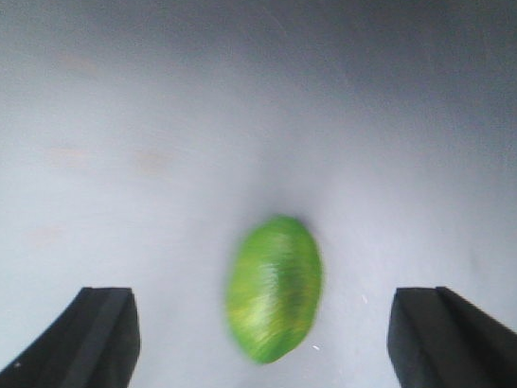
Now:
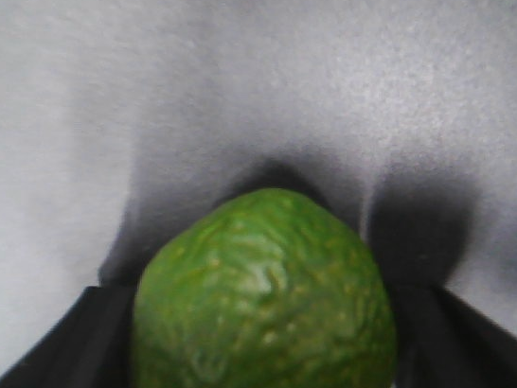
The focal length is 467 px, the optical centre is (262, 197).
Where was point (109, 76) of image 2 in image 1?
[220, 180]
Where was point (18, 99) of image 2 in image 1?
[186, 185]
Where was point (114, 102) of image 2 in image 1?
[220, 189]
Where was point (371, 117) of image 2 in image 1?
[312, 202]
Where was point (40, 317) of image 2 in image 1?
[167, 279]
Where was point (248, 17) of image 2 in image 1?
[271, 165]
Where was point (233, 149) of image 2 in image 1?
[261, 210]
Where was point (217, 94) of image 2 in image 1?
[257, 189]
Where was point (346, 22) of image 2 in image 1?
[304, 169]
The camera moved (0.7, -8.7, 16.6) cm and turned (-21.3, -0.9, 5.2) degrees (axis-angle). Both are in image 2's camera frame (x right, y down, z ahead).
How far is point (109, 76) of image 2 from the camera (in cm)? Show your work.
In image 1: (220, 180)
Lens distortion: small
Without the rotation = (220, 180) rotated by (21.3, 0.9, -5.2) degrees = (214, 0)
Disparity in x = 214 - 109 = 105 px
Pixels from centre = 214 - 262 = -48 px
Depth = (focal length × move right - pixels from centre × move ahead) / disparity = (467 × 0.7 - (-48) × 16.6) / 105 = (326.9 - (-796.8)) / 105 = 1123.7 / 105 = 10.7 cm
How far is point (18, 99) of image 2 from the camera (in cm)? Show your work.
In image 1: (186, 185)
Lens distortion: small
Without the rotation = (186, 185) rotated by (21.3, 0.9, -5.2) degrees = (179, 9)
Disparity in x = 179 - 18 = 161 px
Pixels from centre = 179 - 262 = -83 px
Depth = (focal length × move right - pixels from centre × move ahead) / disparity = (467 × 0.7 - (-83) × 16.6) / 161 = (326.9 - (-1377.8)) / 161 = 1704.7 / 161 = 10.6 cm
